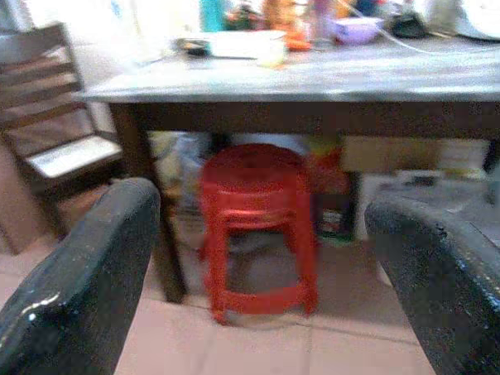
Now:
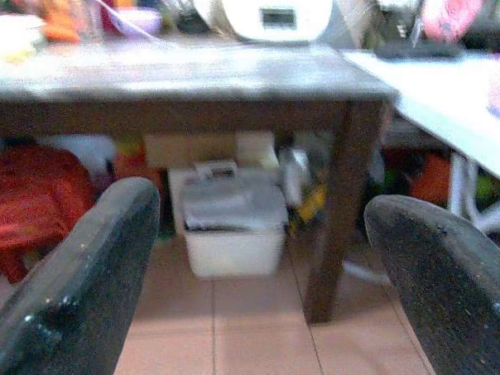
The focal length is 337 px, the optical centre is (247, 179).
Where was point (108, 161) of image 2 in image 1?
hidden
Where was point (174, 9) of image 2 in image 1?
[389, 14]
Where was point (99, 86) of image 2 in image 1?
[390, 89]
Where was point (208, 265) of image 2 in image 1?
hidden
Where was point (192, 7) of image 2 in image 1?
[410, 10]
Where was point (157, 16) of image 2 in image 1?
[380, 23]
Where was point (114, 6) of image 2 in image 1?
[334, 16]
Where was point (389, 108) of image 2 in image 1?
out of view
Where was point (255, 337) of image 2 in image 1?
hidden
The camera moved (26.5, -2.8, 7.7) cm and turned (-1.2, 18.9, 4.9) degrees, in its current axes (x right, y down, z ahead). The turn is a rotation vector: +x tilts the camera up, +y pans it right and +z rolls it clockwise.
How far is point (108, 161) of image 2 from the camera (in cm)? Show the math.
In image 1: hidden, so can't triangulate
Estimated depth ≈ 126.2 cm
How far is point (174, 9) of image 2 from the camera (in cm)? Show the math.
In image 1: (389, 14)
Lens distortion: small
Corrected for the turn = (389, 14) rotated by (1.2, -18.9, -4.9) degrees = (258, 11)
Shift in x = 258 − 174 = 84 px
Pixels from centre = 258 − 247 = 11 px
Depth = (focal length × move right − pixels from centre × move ahead) ÷ shift = (337 × 26.5 − 11 × 7.7) ÷ 84 = (8930.5 − 84.7) ÷ 84 = 8845.8 ÷ 84 = 105.3 cm
